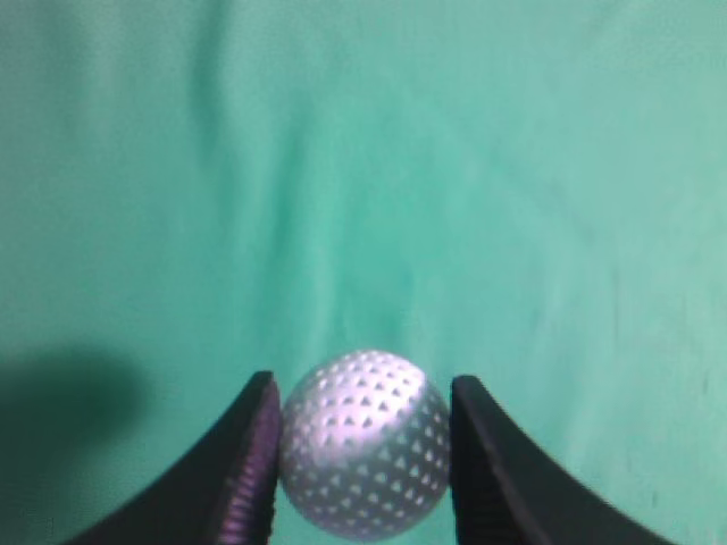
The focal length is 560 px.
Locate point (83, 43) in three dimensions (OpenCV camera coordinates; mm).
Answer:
(-138, -101, 274)

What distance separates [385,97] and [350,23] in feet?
0.133

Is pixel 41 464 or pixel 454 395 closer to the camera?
pixel 454 395

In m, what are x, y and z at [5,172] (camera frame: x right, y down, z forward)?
(-0.172, -0.038, 0.268)

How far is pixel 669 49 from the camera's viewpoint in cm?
27.5

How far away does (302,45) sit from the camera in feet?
0.906

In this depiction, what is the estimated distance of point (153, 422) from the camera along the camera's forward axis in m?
0.259

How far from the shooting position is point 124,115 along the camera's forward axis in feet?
0.888

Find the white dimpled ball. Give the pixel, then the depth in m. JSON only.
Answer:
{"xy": [364, 443], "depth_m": 0.107}

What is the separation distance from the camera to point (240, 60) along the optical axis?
0.274 meters

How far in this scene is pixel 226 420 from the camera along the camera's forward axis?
0.304 ft

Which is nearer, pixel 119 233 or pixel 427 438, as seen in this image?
pixel 427 438

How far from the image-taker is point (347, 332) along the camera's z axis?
0.877 feet

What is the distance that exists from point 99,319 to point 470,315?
0.575 feet

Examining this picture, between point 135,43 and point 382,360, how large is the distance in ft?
0.753

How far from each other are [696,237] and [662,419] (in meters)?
0.087

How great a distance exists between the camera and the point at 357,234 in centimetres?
27.0

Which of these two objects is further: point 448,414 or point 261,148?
point 261,148
